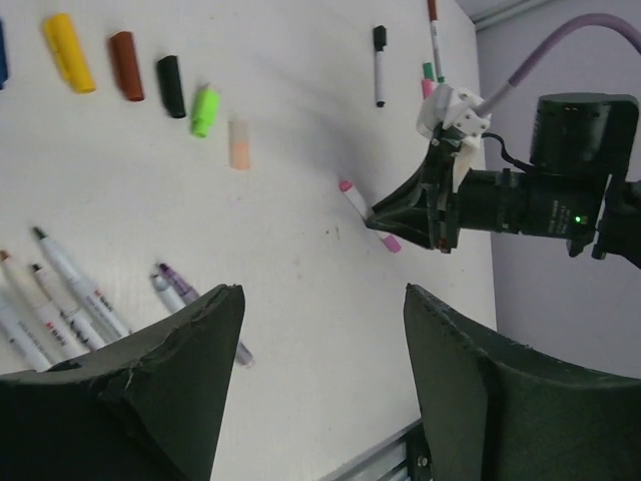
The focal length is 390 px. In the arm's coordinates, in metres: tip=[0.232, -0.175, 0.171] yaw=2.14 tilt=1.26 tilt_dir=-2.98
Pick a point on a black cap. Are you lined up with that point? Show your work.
Black cap: pixel (167, 70)
Going straight down, the gripper lands at: (135, 301)
Error right in the image: about 0.000 m
Error up in the image: about 0.156 m
Image right, in the arm's axes = (cos(yaw), sin(yaw)) = (cos(2.14), sin(2.14)) = (-0.539, 0.842)
Image up, in the arm's axes = (-sin(yaw), cos(yaw)) = (-0.842, -0.539)
Move = error right * image right + error up * image up = 0.000 * (-0.539, 0.842) + 0.156 * (-0.842, -0.539) = (-0.131, -0.084) m
New position = tip + move = (0.232, -0.175) + (-0.131, -0.084) = (0.101, -0.259) m
Length of the move = sqrt((-0.131)^2 + (-0.084)^2) = 0.156 m
Lined up (within 0.02 m)? 0.156 >= 0.02, so no
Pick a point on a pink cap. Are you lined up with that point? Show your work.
Pink cap: pixel (391, 241)
Going straight down, the gripper lands at: (135, 301)
Error right in the image: about 0.296 m
Error up in the image: about 0.084 m
Image right, in the arm's axes = (cos(yaw), sin(yaw)) = (cos(2.14), sin(2.14)) = (-0.539, 0.842)
Image up, in the arm's axes = (-sin(yaw), cos(yaw)) = (-0.842, -0.539)
Move = error right * image right + error up * image up = 0.296 * (-0.539, 0.842) + 0.084 * (-0.842, -0.539) = (-0.230, 0.204) m
New position = tip + move = (0.232, -0.175) + (-0.230, 0.204) = (0.002, 0.029) m
Length of the move = sqrt((-0.230)^2 + 0.204^2) = 0.307 m
Lined up (within 0.02 m)? 0.307 >= 0.02, so no
